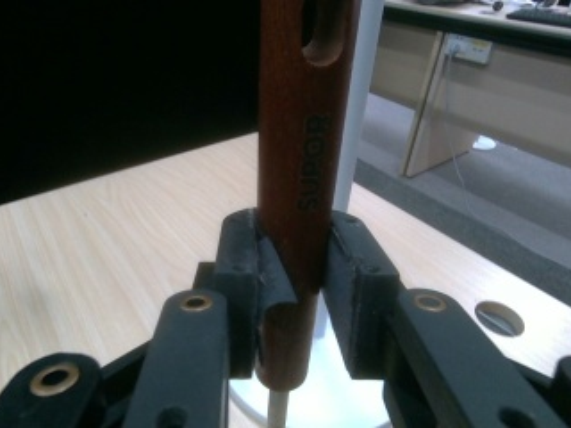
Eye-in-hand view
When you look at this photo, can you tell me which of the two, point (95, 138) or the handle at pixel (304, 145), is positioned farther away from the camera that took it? Point (95, 138)
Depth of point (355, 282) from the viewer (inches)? ~3.0 in
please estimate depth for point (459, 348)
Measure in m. ~0.061 m
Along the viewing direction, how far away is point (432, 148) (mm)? ~1992 mm
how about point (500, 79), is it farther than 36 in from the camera Yep
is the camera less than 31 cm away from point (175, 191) Nope
